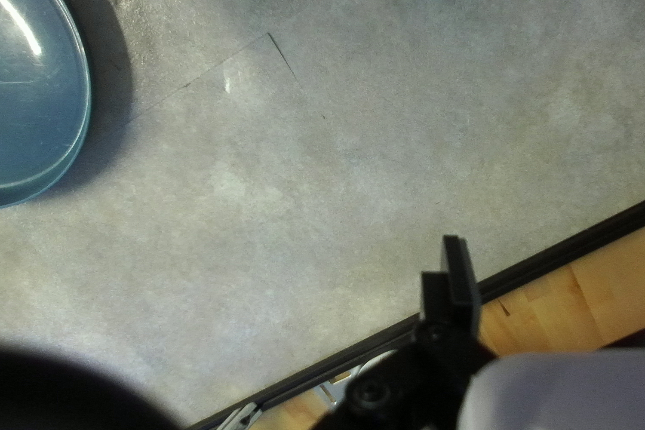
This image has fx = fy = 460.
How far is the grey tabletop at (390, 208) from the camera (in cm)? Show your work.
Actual size: about 58.4 cm
Edges: (5, 208), (625, 208)
Size in the image = 625 - 5 = 620 px
Distance from the camera = focal length * actual size / size in the image = 460 * 58.4 / 620 = 43.3 cm
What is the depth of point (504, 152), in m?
0.42
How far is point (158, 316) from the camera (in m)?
0.47
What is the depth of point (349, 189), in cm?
42.5
